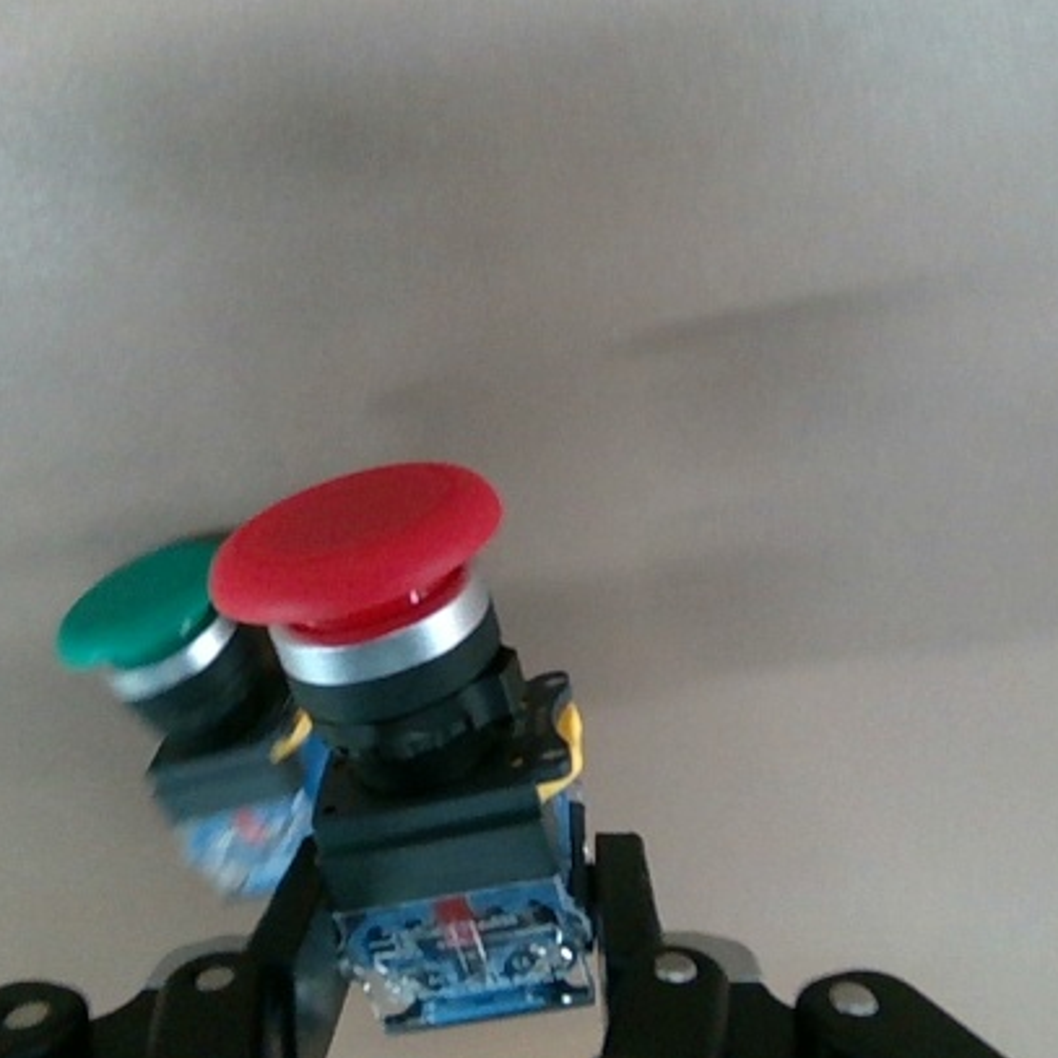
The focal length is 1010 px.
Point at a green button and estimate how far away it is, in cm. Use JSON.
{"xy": [146, 606], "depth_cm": 20.9}
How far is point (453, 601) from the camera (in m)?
0.14
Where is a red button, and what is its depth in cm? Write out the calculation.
Position in the image: (365, 552)
Endpoints: (214, 605), (500, 509)
Size in pixels = sqrt((500 - 214)**2 + (605 - 509)**2) = 302 px
True size ~ 4.1 cm
Distance from the camera = focal length * true size / size in pixels = 1010 * 4.1 / 302 = 13.7 cm
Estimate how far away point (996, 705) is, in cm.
22.2
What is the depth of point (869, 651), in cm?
22.0
